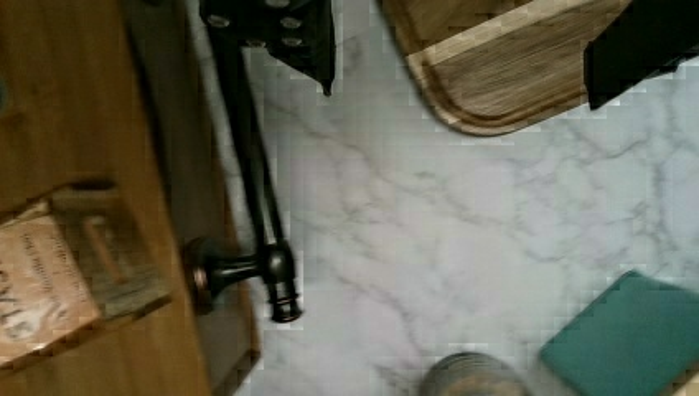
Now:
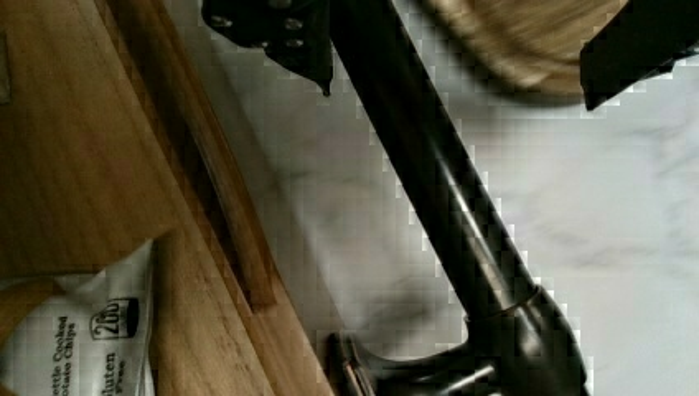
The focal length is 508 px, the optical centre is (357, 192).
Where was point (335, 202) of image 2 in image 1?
[342, 156]
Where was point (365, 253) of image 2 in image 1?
[351, 186]
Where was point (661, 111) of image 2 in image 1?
[528, 150]
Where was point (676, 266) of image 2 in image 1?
[511, 233]
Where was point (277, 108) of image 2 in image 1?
[324, 98]
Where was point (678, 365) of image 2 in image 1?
[497, 282]
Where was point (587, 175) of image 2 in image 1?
[478, 174]
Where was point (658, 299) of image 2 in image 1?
[496, 247]
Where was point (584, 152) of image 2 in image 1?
[479, 162]
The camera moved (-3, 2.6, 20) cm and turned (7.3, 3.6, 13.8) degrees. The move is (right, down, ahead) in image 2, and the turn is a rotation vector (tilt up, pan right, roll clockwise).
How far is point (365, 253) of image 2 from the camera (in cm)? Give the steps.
Same point in image 1: (351, 186)
Lens distortion: small
With the camera's turn undone = (351, 186) rotated by (-7.3, -3.6, -13.8) degrees = (326, 256)
Parallax in x = 326 - 365 = -39 px
Pixels from centre = 326 - 357 = -31 px
Depth = (focal length * move right - pixels from centre * move ahead) / parallax = (508 * (-3) - (-31) * 20) / (-39) = (-1524 - (-620)) / (-39) = -904 / (-39) = 23.2 cm
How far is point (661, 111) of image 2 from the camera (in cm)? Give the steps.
Same point in image 1: (528, 150)
Lens distortion: small
With the camera's turn undone = (528, 150) rotated by (-7.3, -3.6, -13.8) degrees = (486, 180)
Parallax in x = 486 - 661 = -175 px
Pixels from centre = 486 - 357 = 129 px
Depth = (focal length * move right - pixels from centre * move ahead) / parallax = (508 * (-3) - 129 * 20) / (-175) = (-1524 - 2580) / (-175) = -4104 / (-175) = 23.5 cm
